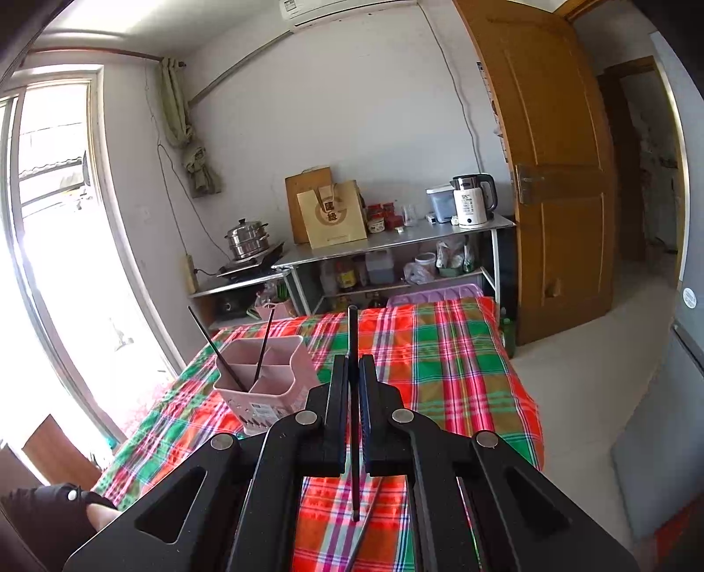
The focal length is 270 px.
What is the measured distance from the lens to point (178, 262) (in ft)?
4.644

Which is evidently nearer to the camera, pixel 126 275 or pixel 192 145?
pixel 126 275

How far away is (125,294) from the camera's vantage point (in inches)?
46.42

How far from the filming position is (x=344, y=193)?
1315mm

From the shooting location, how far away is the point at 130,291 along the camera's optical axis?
1156 millimetres

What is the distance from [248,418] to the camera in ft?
1.234

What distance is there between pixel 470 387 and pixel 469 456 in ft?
1.188

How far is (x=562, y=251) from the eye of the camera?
1075mm

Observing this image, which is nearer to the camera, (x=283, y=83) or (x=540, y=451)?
(x=540, y=451)

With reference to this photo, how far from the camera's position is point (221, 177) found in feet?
5.325

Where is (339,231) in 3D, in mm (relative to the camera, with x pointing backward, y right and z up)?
(-1406, -54, 337)

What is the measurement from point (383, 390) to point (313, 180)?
5.355 ft

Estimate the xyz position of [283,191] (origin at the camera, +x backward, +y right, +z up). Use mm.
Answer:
(-1626, -429, 671)

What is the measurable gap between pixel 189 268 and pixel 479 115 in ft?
6.520

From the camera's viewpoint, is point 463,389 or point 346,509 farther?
point 463,389

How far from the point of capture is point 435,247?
1543 mm

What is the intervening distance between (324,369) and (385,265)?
3.670ft

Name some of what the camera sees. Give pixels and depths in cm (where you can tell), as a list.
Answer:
- pink divided utensil holder (263, 374): 37.7 cm
- upright black chopstick (353, 396)
